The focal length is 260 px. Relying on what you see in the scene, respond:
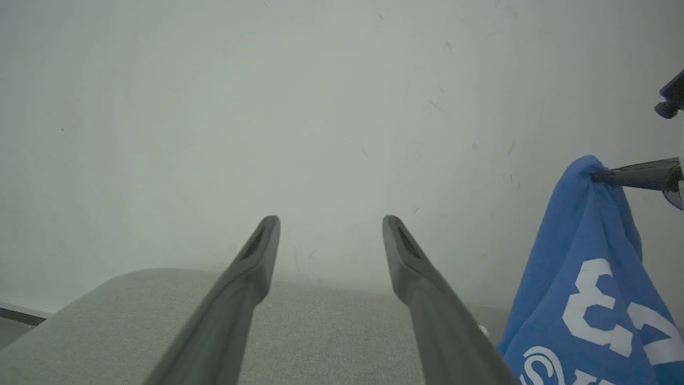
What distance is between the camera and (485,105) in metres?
0.452

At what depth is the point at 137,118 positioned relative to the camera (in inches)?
19.59

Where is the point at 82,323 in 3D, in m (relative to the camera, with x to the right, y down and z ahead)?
(-0.319, 0.169, 0.308)

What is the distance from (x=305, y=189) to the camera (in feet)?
1.701

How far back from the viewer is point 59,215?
565 millimetres

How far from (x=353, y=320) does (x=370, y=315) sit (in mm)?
28

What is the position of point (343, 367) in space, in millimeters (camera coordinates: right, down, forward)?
(4, 195, 281)

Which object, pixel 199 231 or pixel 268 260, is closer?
pixel 268 260

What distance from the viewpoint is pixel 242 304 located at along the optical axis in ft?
0.238

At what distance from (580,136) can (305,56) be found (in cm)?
50.4

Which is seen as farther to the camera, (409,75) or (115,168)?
(115,168)

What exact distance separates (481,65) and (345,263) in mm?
449

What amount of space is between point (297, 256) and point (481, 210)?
0.381m

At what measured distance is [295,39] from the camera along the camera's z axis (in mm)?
445

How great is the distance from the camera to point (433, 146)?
0.479m

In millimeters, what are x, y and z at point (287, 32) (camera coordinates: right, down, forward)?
(-90, -261, 442)

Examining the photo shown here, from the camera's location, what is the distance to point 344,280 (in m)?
0.568

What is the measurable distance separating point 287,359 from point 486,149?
0.451 meters

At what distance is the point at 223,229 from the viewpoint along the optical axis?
554 millimetres

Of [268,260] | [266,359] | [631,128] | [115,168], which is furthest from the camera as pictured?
[115,168]

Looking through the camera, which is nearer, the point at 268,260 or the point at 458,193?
the point at 268,260

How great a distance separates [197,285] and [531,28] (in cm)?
67.6

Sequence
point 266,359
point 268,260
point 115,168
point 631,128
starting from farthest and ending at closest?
point 115,168, point 631,128, point 266,359, point 268,260
